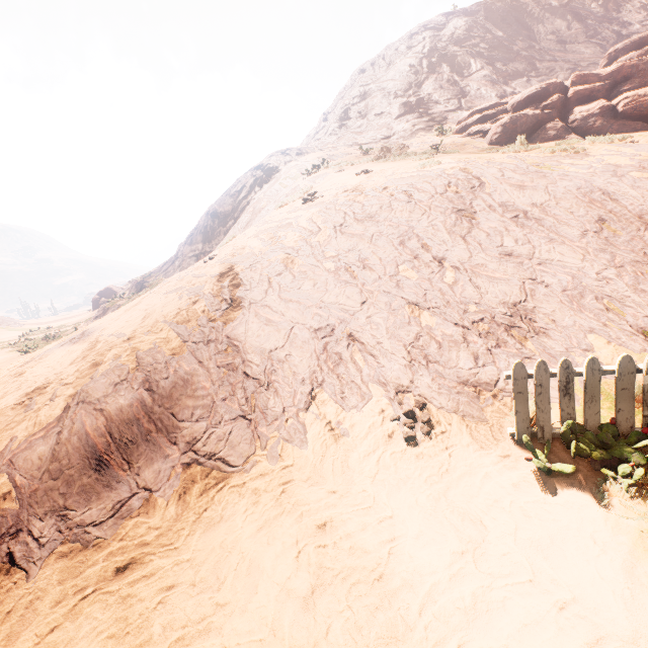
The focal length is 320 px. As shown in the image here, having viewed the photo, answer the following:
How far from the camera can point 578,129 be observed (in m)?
12.8

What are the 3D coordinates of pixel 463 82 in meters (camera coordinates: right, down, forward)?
(10.95, -18.99, 25.48)

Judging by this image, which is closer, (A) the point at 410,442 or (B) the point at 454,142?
(A) the point at 410,442

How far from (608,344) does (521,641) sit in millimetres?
4403

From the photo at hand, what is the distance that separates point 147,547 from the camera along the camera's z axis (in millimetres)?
3369

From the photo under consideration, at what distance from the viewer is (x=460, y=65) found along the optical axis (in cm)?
2695

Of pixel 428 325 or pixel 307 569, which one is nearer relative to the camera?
pixel 307 569

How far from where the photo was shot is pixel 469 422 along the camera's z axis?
4.14 metres

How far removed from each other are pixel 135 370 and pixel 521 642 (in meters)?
5.20

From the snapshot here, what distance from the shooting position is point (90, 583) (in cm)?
305

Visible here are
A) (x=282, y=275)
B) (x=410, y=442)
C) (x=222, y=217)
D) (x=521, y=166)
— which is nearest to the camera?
(x=410, y=442)

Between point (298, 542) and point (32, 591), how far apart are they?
2463 millimetres

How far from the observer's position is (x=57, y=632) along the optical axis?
2.66m

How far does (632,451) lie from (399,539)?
2398mm

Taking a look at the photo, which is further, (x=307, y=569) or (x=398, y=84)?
(x=398, y=84)

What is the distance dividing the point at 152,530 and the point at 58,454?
1.49m

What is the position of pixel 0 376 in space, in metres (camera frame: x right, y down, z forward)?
(-6.23, 1.00, 6.24)

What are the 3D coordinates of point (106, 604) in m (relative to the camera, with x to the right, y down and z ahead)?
(-1.89, 2.44, 2.81)

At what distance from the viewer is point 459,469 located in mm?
3557

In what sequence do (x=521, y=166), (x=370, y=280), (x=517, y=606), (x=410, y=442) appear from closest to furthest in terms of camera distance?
(x=517, y=606) → (x=410, y=442) → (x=370, y=280) → (x=521, y=166)

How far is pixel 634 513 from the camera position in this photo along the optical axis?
8.92 feet

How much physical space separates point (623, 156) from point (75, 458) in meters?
13.0

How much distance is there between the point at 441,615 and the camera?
7.40ft
